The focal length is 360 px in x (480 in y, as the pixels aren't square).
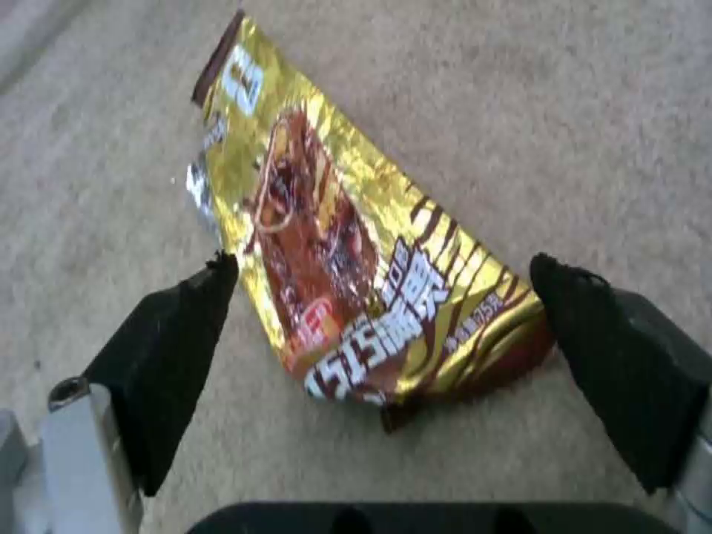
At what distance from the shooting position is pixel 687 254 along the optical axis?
11.0cm

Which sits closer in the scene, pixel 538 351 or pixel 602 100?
pixel 538 351

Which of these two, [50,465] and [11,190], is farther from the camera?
[11,190]

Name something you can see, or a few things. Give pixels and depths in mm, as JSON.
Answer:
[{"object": "wrapper", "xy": [348, 282], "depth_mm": 134}]

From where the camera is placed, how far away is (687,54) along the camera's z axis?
13.2cm

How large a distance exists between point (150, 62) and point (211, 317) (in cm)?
23.4

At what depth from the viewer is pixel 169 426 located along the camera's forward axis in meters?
0.084

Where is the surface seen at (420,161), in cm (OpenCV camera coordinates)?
(2.6, -3.4, 15.3)

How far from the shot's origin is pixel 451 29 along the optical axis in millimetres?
176

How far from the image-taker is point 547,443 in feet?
0.346

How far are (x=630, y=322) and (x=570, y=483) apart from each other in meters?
0.040

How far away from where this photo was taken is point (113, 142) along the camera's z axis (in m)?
0.246

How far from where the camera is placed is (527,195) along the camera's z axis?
0.438 feet

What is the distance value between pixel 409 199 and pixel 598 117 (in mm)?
75

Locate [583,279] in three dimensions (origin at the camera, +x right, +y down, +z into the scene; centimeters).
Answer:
(6.2, 0.2, 9.9)

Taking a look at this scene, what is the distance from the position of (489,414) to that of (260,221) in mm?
110

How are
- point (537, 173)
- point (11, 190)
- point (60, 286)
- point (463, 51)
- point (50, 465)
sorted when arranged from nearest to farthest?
1. point (50, 465)
2. point (537, 173)
3. point (463, 51)
4. point (60, 286)
5. point (11, 190)

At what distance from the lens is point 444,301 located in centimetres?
11.8
